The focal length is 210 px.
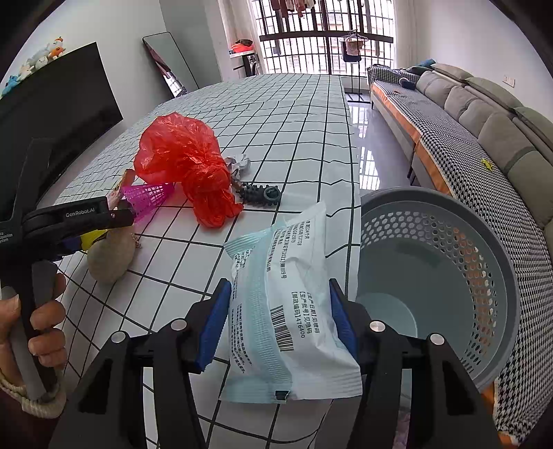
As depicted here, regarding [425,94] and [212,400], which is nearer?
[212,400]

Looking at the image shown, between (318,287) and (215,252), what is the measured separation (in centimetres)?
11.9

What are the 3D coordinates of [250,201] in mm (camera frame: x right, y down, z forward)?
(-29, -36, 220)

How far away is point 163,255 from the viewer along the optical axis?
19.2 cm

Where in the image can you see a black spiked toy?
(259, 193)

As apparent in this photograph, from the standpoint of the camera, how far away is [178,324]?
71 millimetres

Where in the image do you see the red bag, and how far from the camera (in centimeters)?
[187, 159], 17.9 centimeters

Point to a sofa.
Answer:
(484,114)

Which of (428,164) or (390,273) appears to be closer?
(390,273)

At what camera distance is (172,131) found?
175mm

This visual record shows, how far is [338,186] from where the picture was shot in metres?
0.213

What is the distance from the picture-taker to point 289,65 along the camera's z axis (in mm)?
2869

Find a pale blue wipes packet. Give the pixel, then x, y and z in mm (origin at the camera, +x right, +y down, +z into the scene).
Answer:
(287, 311), at (4, 30, 81)

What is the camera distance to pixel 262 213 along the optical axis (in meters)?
0.207

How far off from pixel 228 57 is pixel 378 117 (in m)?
1.986

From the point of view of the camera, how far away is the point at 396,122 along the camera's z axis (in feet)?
4.362

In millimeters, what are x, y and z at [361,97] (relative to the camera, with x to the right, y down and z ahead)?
(1331, -2203, 2659)

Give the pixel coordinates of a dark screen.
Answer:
(52, 104)

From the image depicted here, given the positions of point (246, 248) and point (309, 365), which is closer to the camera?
point (309, 365)

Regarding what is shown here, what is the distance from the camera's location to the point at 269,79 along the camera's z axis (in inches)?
28.19

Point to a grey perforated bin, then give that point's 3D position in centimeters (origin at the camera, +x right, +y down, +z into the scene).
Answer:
(449, 276), at (27.8, 6.6, 25.5)

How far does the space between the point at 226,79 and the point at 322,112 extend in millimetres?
2295

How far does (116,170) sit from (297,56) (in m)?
3.854
